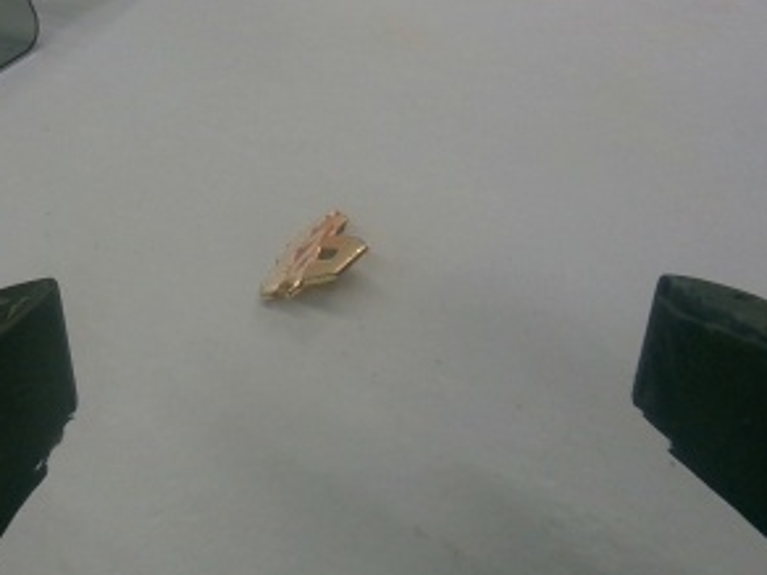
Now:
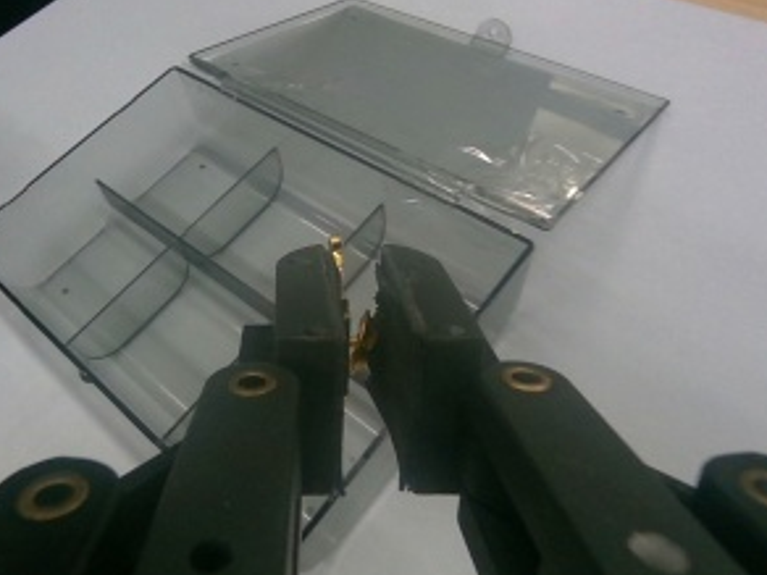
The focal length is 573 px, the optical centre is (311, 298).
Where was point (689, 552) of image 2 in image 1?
on the gripper
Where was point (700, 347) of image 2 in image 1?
[160, 34]
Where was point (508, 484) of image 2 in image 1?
on the gripper
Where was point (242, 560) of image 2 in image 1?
on the gripper
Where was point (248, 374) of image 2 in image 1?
on the gripper
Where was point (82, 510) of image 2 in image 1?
on the gripper
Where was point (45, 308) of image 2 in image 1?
out of view
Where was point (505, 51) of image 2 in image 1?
out of view
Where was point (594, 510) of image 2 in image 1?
on the gripper
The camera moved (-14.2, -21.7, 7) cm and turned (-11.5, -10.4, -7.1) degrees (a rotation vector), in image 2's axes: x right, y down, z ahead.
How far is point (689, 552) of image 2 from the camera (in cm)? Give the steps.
Match in image 1: it moves with the camera, so can't triangulate
Estimated depth ≈ 4.8 cm
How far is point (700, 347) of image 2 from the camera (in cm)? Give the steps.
Match in image 1: (160, 34)
Lens distortion: small
Without the rotation = (160, 34) rotated by (11.5, 10.4, 7.1) degrees = (300, -124)
Disparity in y = -124 − 347 = -471 px
Pixels from centre = -124 − 298 = -422 px
Depth = (focal length × move down − pixels from centre × move ahead) ÷ disparity = (573 × (-21.7) − (-422) × 7) ÷ (-471) = (-12434.1 − (-2954)) ÷ (-471) = -9480.1 ÷ (-471) = 20.1 cm
